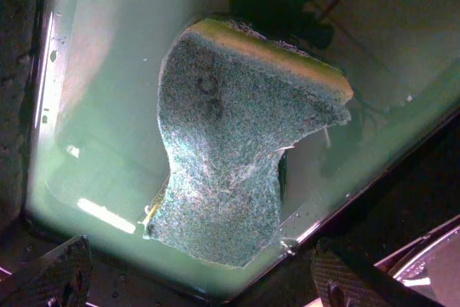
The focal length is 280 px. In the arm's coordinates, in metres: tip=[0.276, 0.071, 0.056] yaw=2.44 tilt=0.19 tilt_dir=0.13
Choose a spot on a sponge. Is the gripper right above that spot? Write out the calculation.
Sponge: pixel (231, 162)
Where the gripper would land: (209, 193)
Error right in the image ≈ 0.008 m
Error up in the image ≈ 0.018 m
Image right, in the arm's axes = (cos(yaw), sin(yaw)) = (cos(2.44), sin(2.44)) = (-0.764, 0.645)
Image up, in the arm's axes = (-sin(yaw), cos(yaw)) = (-0.645, -0.764)
Move = error right × image right + error up × image up = 0.008 × (-0.764, 0.645) + 0.018 × (-0.645, -0.764) = (-0.018, -0.009) m
Goal = tip + move = (0.276, 0.071) + (-0.018, -0.009) = (0.258, 0.062) m
Length of the move = √((-0.018)² + (-0.009)²) = 0.02012 m
Lined up (within 0.02 m)? 0.02012 ≥ 0.02, so no
